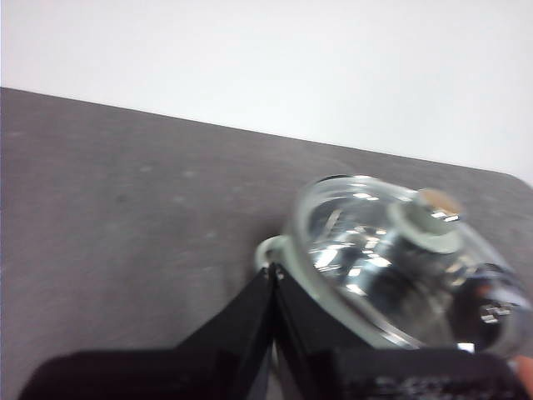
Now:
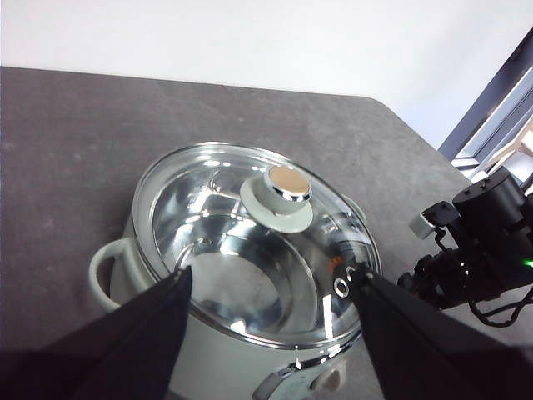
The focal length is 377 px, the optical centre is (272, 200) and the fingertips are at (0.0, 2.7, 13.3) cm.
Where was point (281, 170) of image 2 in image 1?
[433, 194]
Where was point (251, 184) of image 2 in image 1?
[401, 206]
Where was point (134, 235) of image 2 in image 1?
[293, 233]
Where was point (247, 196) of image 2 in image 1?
[398, 214]
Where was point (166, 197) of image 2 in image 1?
[319, 215]
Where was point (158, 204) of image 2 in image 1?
[313, 216]
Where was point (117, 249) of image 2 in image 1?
[278, 243]
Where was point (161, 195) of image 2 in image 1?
[316, 210]
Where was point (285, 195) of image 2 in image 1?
[436, 216]
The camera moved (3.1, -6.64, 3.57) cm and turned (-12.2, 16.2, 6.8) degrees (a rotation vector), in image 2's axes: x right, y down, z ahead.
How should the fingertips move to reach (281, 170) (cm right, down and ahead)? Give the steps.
In image 1: (433, 194)
Lens distortion: small
Without the rotation = (433, 194) rotated by (12.2, -16.2, -6.8) degrees = (314, 103)
Shift in y = 103 − 170 = -67 px
Pixels from centre = 103 − 200 = -97 px
Depth = (focal length × move down − pixels from centre × move ahead) / shift = (377 × (-6.64) − (-97) × 3.57) / (-67) = (-2503.28 − (-346.29)) / (-67) = -2156.99 / (-67) = 32.2 cm
Right of the camera = (x − centre x) × depth / focal length = (281 − 272) × 32.2 / 377 = 0.8 cm
Down from the camera = (y − centre y) × depth / focal length = (170 − 200) × 32.2 / 377 = -2.6 cm
From the fingertips = (right, down, depth) − fingertips = (0.8, -2.6, 32.2) − (0.0, 2.7, 13.3) = (0.8, -5.3, 18.9) cm
Between the fingers? no
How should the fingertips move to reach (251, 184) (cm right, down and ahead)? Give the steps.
In image 1: (401, 206)
Lens distortion: small
Without the rotation = (401, 206) rotated by (12.2, -16.2, -6.8) degrees = (286, 117)
Shift in y = 117 − 184 = -67 px
Pixels from centre = 117 − 200 = -83 px
Depth = (focal length × move down − pixels from centre × move ahead) / shift = (377 × (-6.64) − (-83) × 3.57) / (-67) = (-2503.28 − (-296.31)) / (-67) = -2206.97 / (-67) = 32.9 cm
Right of the camera = (x − centre x) × depth / focal length = (251 − 272) × 32.9 / 377 = -1.8 cm
Down from the camera = (y − centre y) × depth / focal length = (184 − 200) × 32.9 / 377 = -1.4 cm
From the fingertips = (right, down, depth) − fingertips = (-1.8, -1.4, 32.9) − (0.0, 2.7, 13.3) = (-1.8, -4.1, 19.6) cm
Between the fingers? no
